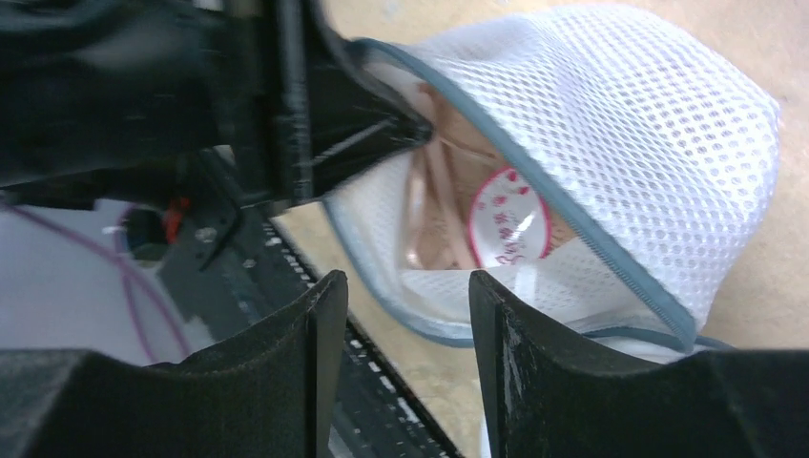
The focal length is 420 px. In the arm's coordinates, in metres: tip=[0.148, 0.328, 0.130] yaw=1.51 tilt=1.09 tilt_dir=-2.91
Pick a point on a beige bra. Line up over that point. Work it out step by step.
Beige bra: pixel (433, 196)
Going straight down, the gripper lands at: (460, 280)
Offset right in the image ≈ -0.021 m
Offset up in the image ≈ 0.045 m
Image right, in the arm's axes = (cos(yaw), sin(yaw)) = (cos(1.51), sin(1.51)) = (0.061, 0.998)
Image up, in the arm's axes = (-sin(yaw), cos(yaw)) = (-0.998, 0.061)
Move = offset right · image right + offset up · image up = -0.021 · (0.061, 0.998) + 0.045 · (-0.998, 0.061) = (-0.046, -0.018) m
Goal = tip + move = (0.148, 0.328) + (-0.046, -0.018) = (0.102, 0.310) m
Length of the move = √((-0.046)² + (-0.018)²) = 0.049 m
Already lined up (within 0.02 m)? 0.049 ≥ 0.02, so no
